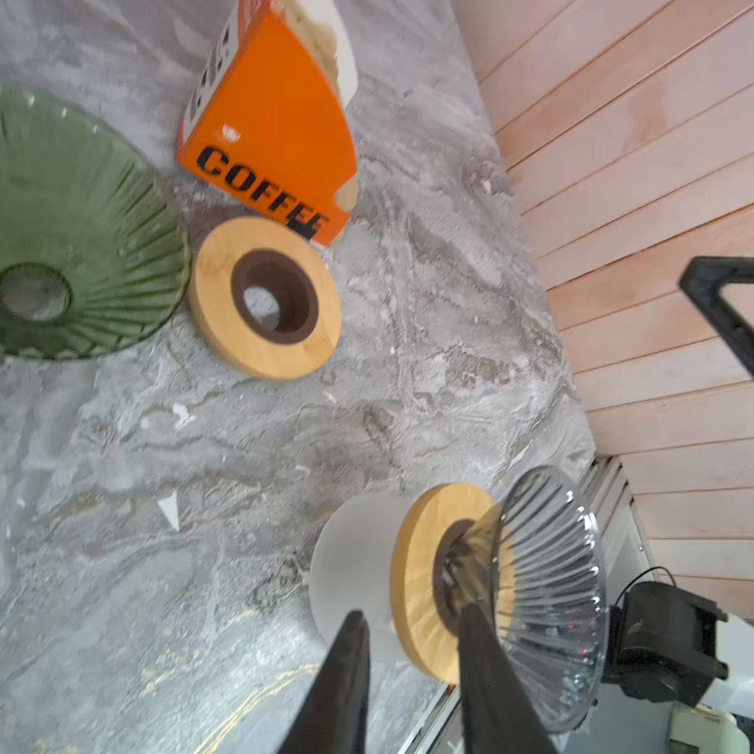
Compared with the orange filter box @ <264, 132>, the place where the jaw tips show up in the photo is lower.
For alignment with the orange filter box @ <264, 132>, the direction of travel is left.
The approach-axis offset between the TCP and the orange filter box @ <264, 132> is 8.7 in.
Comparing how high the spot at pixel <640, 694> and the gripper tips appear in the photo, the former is lower.
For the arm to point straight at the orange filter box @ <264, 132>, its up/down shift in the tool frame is 4.0 in up.
